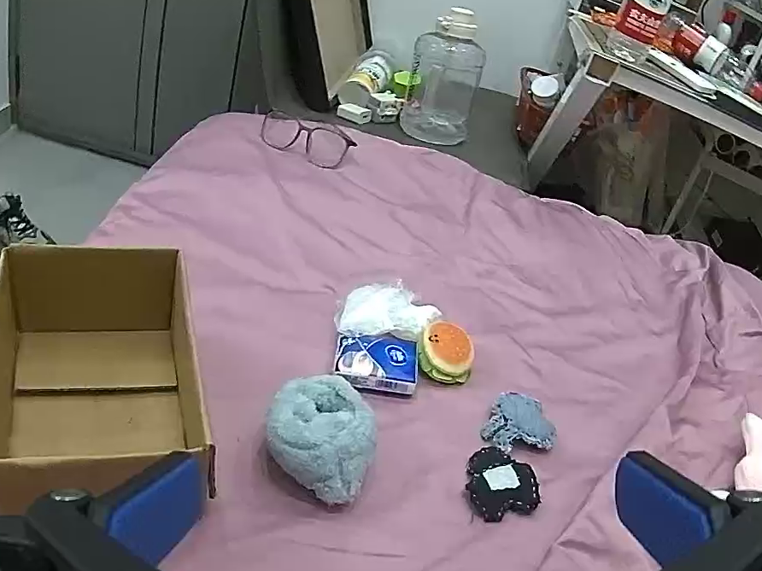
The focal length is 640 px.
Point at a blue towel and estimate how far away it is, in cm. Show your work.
Position in the image: (320, 428)
Edge pixels: (276, 396), (368, 467)
Size in the image = sqrt((368 - 276)**2 + (467 - 396)**2) = 116 px
True size ~ 8.6 cm
Distance from the camera = focal length * true size / size in the image = 640 * 8.6 / 116 = 47.4 cm
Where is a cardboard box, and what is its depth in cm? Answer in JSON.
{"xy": [92, 389], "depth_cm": 47.6}
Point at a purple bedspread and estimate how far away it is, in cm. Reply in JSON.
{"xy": [642, 342], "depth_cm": 71.0}
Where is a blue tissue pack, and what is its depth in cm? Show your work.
Position in the image: (382, 362)
Edge pixels: (335, 357), (418, 367)
Size in the image = sqrt((418 - 335)**2 + (367 - 357)**2) = 84 px
True size ~ 7.4 cm
Distance from the camera = focal length * true size / size in the image = 640 * 7.4 / 84 = 56.4 cm
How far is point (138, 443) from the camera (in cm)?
46.0
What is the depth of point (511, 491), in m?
0.48
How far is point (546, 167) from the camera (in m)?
1.12
